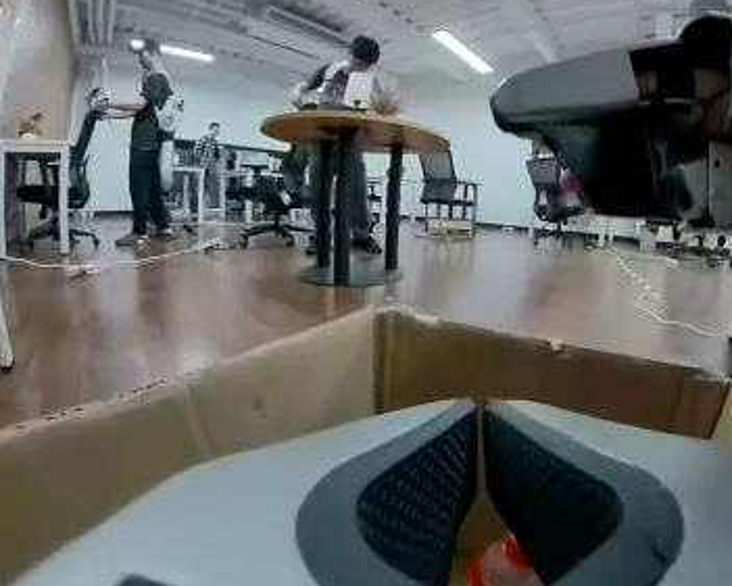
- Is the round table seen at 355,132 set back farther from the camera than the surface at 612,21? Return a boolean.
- False
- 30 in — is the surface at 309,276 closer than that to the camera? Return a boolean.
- False
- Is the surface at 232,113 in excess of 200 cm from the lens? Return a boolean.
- True
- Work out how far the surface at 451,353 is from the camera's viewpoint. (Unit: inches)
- 10.5 in.
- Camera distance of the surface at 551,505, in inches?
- 2.7 in.
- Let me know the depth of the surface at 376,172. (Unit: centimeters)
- 535.4 cm.
